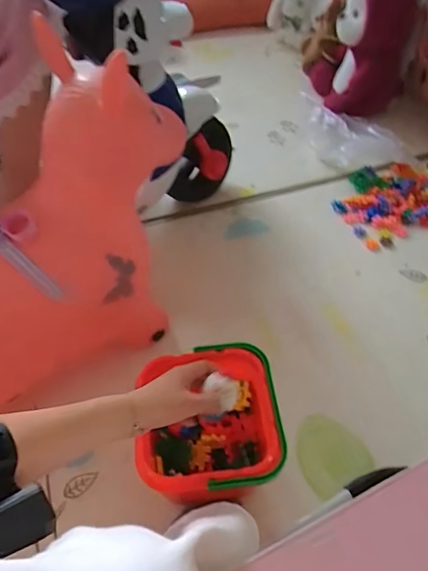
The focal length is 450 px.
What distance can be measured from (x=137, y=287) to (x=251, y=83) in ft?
3.13

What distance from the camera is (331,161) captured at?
1.08m

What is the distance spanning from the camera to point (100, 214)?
65.0 centimetres

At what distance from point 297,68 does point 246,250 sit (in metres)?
0.77

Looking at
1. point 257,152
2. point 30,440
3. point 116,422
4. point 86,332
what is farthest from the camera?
point 257,152

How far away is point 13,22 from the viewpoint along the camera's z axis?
606 millimetres

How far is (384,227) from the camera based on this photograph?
982 millimetres

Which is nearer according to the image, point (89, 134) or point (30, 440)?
point (30, 440)

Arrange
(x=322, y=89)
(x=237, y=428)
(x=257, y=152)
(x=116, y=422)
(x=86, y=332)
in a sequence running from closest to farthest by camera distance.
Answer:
(x=116, y=422) → (x=237, y=428) → (x=86, y=332) → (x=257, y=152) → (x=322, y=89)

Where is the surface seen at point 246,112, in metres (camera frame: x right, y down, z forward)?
(0.096, -0.513, 1.345)

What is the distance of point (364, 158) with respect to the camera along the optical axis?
107.0 centimetres

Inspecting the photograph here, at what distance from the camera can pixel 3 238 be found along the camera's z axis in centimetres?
60.4

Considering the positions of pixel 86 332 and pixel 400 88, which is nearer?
pixel 86 332

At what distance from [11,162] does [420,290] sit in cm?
80.1

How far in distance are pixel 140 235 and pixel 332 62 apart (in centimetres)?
90.3

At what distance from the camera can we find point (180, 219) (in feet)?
3.33

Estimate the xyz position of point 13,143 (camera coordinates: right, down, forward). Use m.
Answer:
(-0.344, -0.243, 0.782)

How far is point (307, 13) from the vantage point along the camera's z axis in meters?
1.36

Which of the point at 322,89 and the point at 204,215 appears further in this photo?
the point at 322,89

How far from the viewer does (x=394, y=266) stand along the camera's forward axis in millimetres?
918

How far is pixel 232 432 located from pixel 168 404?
21.6 cm

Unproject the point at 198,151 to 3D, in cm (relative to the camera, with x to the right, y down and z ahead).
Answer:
(-3.4, -28.8, 97.7)

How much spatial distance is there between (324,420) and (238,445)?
0.539ft
